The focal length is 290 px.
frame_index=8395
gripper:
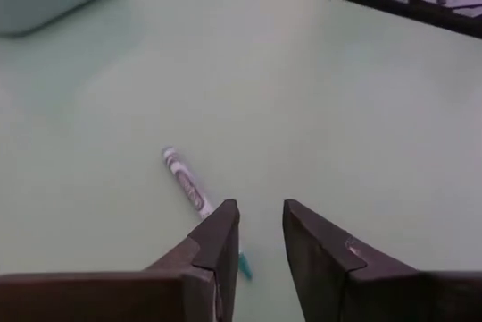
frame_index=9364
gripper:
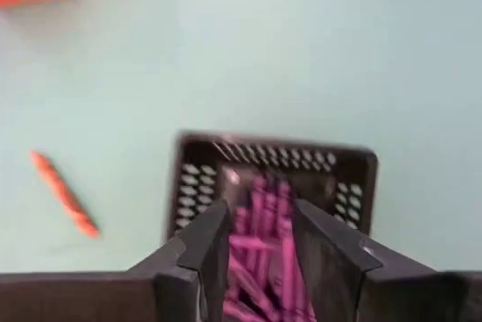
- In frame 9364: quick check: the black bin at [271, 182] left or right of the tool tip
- The answer is right.
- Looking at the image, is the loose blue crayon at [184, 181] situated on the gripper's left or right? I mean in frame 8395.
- Left, judging by the image.
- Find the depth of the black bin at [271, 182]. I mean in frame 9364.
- 20.5 cm from the camera.
